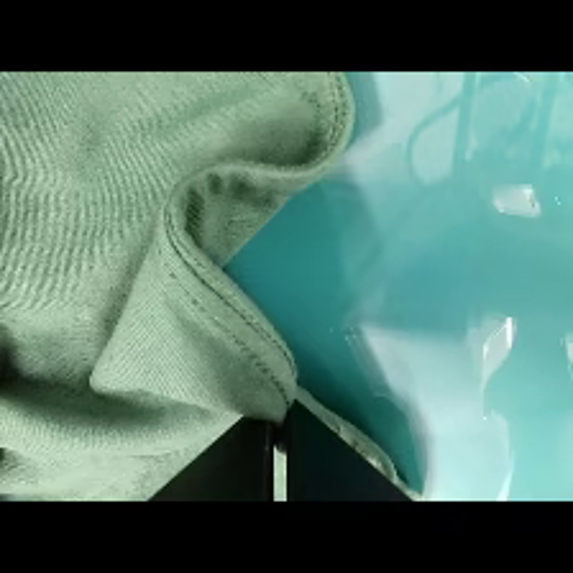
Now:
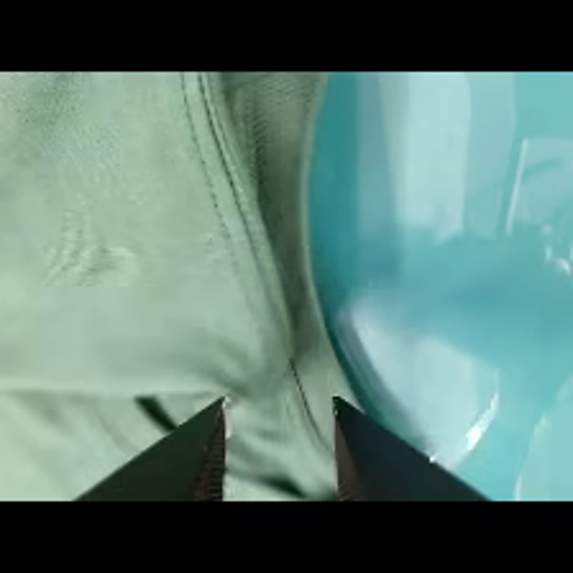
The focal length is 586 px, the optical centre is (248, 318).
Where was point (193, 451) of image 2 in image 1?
on the gripper
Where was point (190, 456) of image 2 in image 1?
on the gripper
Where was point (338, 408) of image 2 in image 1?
on the gripper
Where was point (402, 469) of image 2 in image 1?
on the gripper
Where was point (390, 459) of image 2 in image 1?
on the gripper
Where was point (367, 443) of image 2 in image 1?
on the gripper
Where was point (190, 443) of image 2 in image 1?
on the gripper
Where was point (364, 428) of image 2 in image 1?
on the gripper
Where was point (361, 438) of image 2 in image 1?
on the gripper
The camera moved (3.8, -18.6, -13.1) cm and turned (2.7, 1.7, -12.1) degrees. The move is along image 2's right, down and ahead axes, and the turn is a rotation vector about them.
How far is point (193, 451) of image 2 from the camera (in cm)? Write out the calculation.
Match in image 1: it moves with the camera, so can't triangulate
Depth ≈ 12.9 cm
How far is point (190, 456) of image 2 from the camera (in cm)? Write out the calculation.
Match in image 1: it moves with the camera, so can't triangulate
Depth ≈ 12.6 cm
